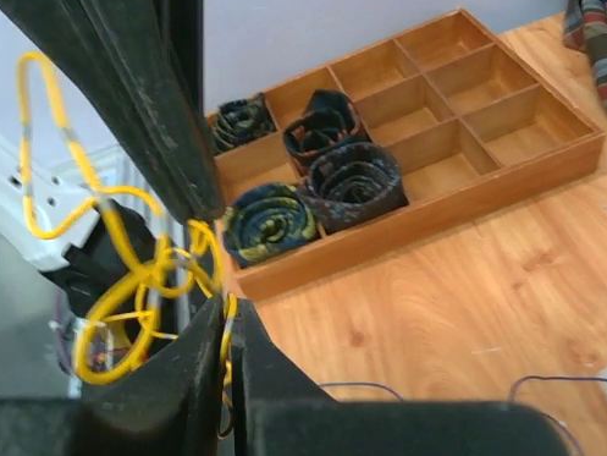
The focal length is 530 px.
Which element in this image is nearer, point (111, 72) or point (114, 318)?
point (111, 72)

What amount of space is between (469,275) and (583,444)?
0.154m

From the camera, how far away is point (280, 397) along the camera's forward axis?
79mm

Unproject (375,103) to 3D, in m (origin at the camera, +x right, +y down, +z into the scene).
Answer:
(0.078, -0.138, 0.595)

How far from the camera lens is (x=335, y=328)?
474 mm

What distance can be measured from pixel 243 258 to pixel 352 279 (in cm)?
10.7

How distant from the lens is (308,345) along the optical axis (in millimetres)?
470

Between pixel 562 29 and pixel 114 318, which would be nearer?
pixel 114 318

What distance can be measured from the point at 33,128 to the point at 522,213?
0.604m

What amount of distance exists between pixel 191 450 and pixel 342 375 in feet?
1.299

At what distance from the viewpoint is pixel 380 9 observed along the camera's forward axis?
2.185ft

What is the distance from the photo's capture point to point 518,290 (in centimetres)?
45.8

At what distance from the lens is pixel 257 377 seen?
8.6 centimetres

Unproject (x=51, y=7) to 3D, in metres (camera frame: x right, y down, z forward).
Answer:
(-0.049, -0.043, 0.099)

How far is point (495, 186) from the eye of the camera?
0.486m

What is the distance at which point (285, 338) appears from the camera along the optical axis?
479mm

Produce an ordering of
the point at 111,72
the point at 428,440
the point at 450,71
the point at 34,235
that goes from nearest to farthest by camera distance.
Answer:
the point at 428,440 → the point at 111,72 → the point at 34,235 → the point at 450,71

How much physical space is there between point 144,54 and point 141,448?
0.281ft

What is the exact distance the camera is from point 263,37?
26.02 inches

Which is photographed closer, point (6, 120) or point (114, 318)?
point (114, 318)

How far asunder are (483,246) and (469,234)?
0.018 metres

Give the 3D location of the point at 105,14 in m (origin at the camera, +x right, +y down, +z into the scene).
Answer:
(-0.039, -0.042, 0.100)

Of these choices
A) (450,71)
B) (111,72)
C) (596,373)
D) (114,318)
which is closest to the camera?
(111,72)
